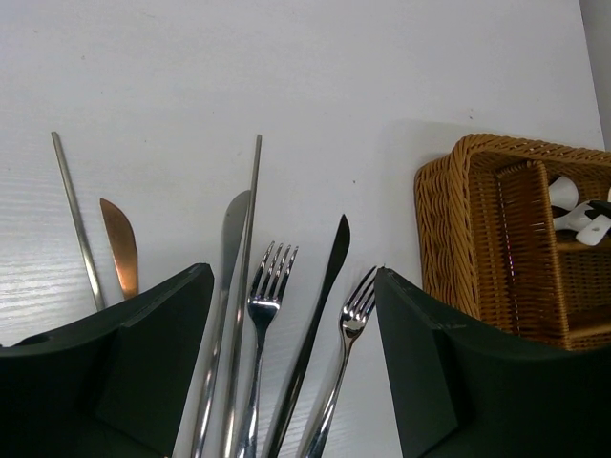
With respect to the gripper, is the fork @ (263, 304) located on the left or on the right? left
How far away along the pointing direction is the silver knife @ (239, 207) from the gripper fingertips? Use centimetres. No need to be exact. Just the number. 11
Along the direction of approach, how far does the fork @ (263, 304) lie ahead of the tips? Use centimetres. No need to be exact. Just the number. 5
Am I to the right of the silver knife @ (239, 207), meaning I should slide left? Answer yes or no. yes
